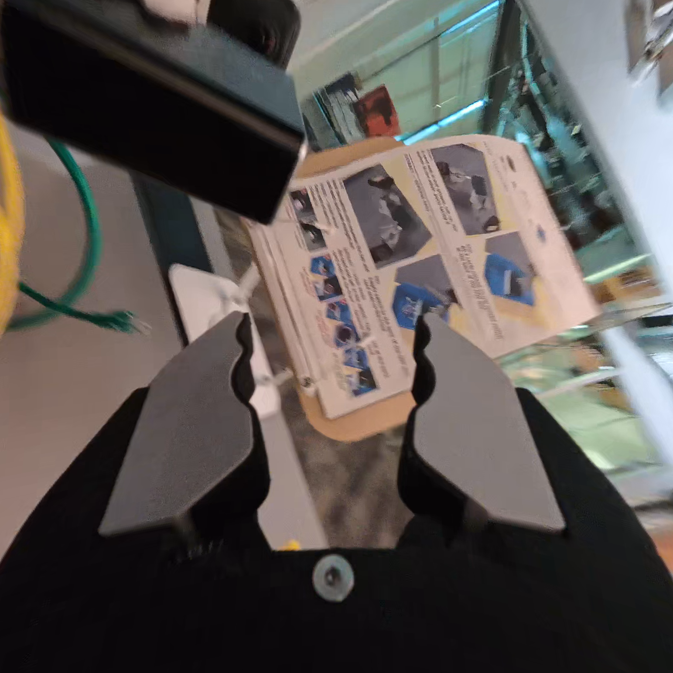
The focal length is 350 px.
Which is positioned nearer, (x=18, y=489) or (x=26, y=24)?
(x=26, y=24)

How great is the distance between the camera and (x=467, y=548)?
65 mm

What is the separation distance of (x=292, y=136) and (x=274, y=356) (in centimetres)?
73.6

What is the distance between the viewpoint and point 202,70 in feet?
0.264

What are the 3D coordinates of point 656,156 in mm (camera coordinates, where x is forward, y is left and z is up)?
(2209, -2028, 1146)

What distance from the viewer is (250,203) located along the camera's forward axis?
0.098 m

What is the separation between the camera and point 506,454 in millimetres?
73

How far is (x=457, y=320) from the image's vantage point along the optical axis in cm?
41.0

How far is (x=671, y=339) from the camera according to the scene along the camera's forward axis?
253.2cm

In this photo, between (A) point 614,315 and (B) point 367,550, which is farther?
(A) point 614,315

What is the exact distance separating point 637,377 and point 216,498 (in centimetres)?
431.4

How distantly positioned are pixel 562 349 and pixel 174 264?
4.655 meters

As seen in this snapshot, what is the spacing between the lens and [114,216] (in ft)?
1.325

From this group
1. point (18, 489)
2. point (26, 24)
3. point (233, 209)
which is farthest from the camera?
point (18, 489)

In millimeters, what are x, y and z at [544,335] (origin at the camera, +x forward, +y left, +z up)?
(418, -248, 2)

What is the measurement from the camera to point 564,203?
3.836 metres

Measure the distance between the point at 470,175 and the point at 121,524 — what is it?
498mm

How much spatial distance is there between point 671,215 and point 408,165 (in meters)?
2.720

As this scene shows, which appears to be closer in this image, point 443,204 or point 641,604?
point 641,604

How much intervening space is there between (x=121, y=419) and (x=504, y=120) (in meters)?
5.414

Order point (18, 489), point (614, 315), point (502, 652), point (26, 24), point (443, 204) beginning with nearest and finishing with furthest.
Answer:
point (502, 652), point (26, 24), point (18, 489), point (443, 204), point (614, 315)

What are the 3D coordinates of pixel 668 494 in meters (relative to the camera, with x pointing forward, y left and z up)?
(3.632, -3.421, -1.628)

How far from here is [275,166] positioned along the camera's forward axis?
92mm
